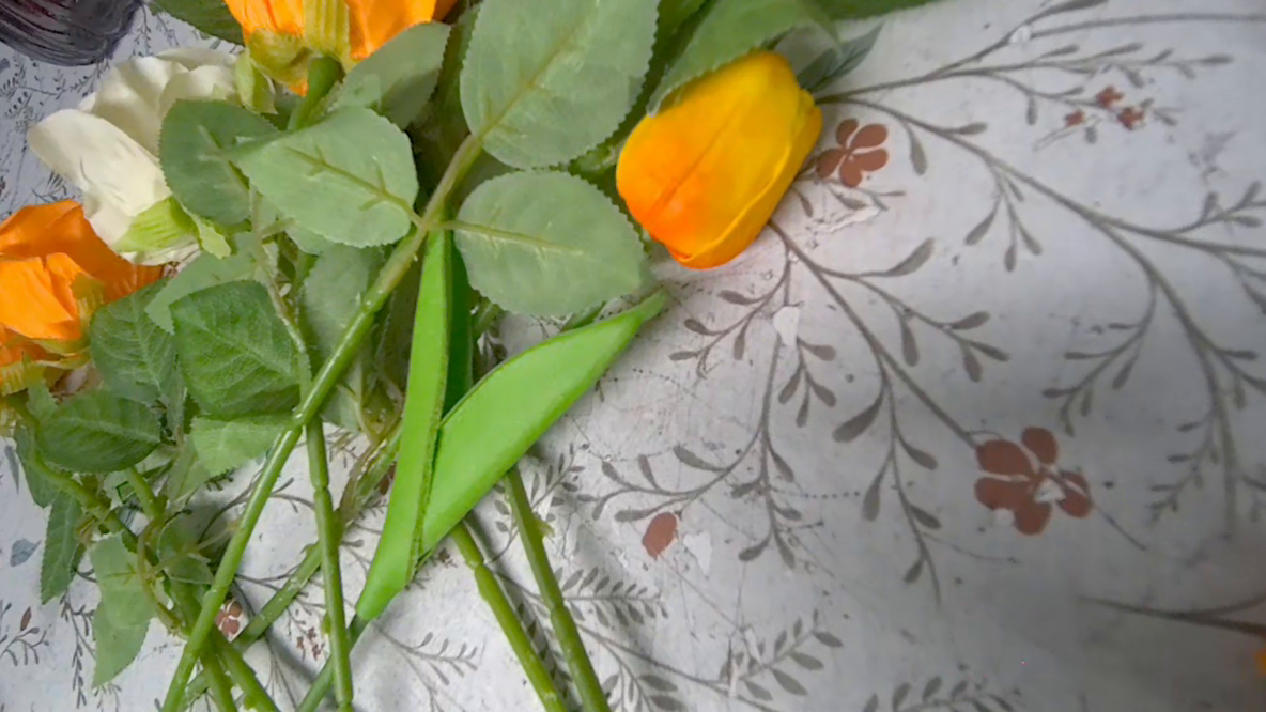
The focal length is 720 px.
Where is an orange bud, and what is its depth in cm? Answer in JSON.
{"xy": [715, 157], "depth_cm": 14.8}
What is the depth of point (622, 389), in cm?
18.8
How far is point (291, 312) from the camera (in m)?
0.206
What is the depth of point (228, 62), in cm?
28.0
